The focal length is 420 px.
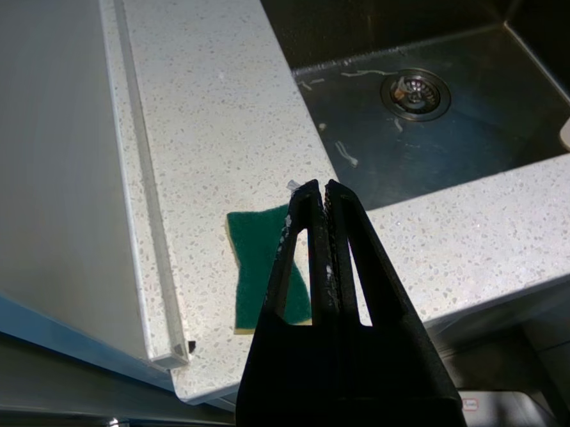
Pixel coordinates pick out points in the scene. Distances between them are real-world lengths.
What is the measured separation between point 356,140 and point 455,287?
38.6 centimetres

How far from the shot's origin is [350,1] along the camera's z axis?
2.173 feet

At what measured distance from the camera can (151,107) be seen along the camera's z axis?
0.413 meters

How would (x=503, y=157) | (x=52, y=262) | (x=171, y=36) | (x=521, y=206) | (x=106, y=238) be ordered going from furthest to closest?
1. (x=503, y=157)
2. (x=171, y=36)
3. (x=521, y=206)
4. (x=106, y=238)
5. (x=52, y=262)

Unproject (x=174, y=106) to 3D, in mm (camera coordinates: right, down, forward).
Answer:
(-111, -107, 414)

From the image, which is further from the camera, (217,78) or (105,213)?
(217,78)

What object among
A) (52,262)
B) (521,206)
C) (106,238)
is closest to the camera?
(52,262)

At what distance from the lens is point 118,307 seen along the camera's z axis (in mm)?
231

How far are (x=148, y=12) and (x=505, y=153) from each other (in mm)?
541

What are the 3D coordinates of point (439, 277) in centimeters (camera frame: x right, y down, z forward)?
(12.0, 5.0, 32.2)

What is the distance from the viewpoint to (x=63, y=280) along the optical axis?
0.572 feet

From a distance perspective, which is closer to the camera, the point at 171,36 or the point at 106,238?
the point at 106,238

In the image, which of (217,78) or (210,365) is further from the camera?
(217,78)

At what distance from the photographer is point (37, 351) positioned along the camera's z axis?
190 millimetres

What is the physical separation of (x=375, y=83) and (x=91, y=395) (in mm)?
641

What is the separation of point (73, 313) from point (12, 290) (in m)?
0.042

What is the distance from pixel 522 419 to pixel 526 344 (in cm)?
24.7

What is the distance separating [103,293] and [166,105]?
0.825 feet

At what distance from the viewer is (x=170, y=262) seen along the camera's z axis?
33.5cm

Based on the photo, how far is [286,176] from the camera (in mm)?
371

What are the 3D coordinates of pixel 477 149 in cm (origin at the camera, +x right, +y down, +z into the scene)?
(30.0, -10.1, 64.4)

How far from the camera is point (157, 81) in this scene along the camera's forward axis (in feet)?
1.412

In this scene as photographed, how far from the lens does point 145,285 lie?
28.0 centimetres
